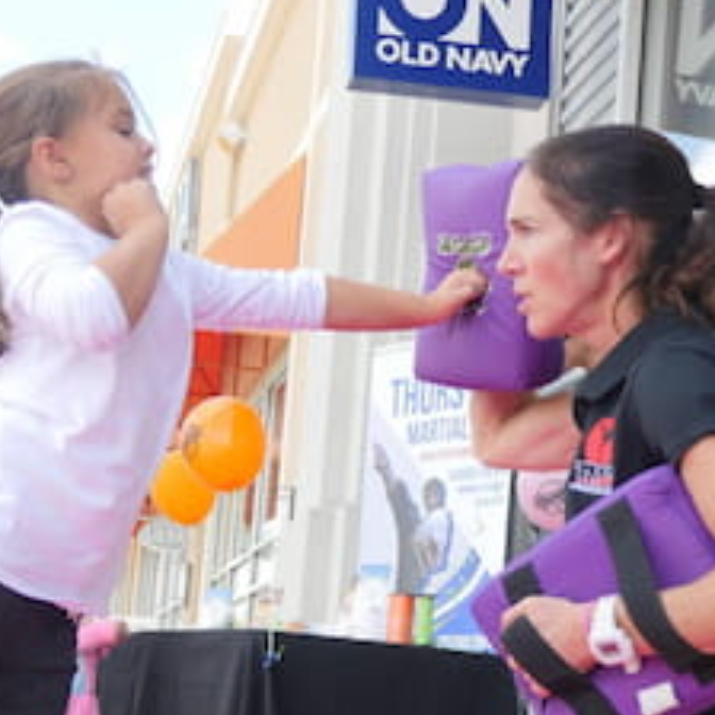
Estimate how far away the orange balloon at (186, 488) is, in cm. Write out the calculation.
Edge pixels: (157, 468), (203, 522)
Physical size ≈ 29.5 cm
Size in pixels = sqrt((203 - 157)^2 + (522 - 468)^2) = 71 px
Focal length ≈ 1740 px
Distance = focal length * physical size / size in pixels = 1740 * 29.5 / 71 = 723.0 cm
